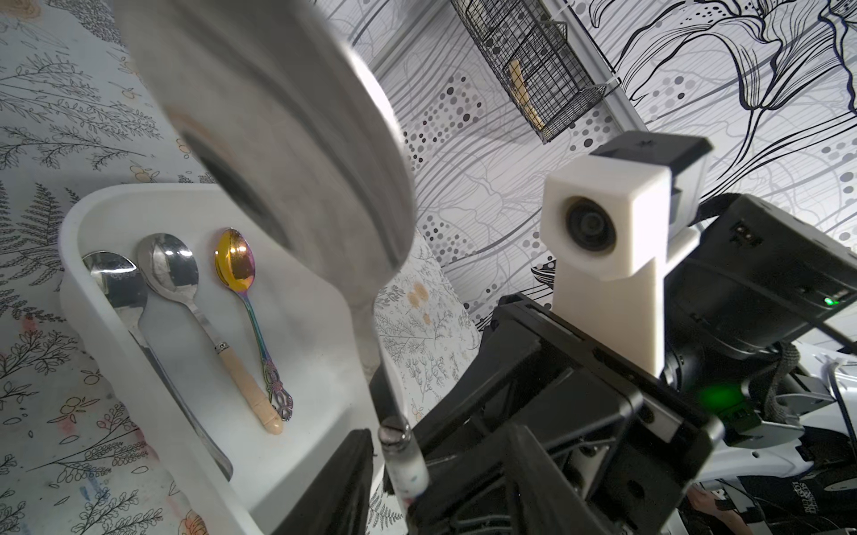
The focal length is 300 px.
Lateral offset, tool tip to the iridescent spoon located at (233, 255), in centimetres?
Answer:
left by 17.7 cm
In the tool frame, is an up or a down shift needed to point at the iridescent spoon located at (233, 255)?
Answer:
down
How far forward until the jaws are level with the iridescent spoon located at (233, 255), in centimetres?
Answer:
18.0 cm
